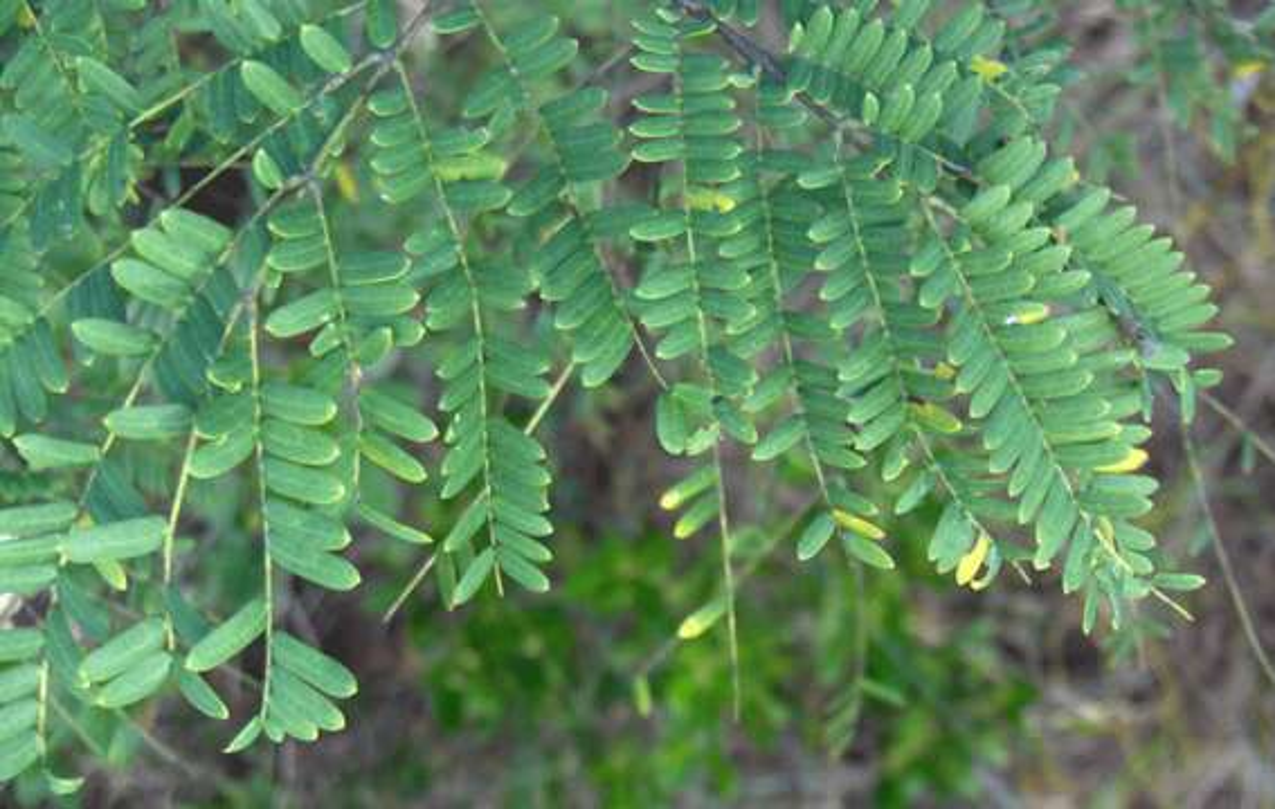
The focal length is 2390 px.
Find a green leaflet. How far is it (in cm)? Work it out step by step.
Position in the image: (115, 540)
Opposite edges: (64, 549), (167, 529)
Apparent size = sqrt((167 - 64)^2 + (549 - 529)^2) = 105 px
True size: about 1.9 cm
Distance = focal length * true size / apparent size = 2390 * 1.9 / 105 = 43.2 cm
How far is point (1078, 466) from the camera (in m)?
0.448
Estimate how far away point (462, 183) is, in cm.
46.2
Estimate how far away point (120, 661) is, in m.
0.432
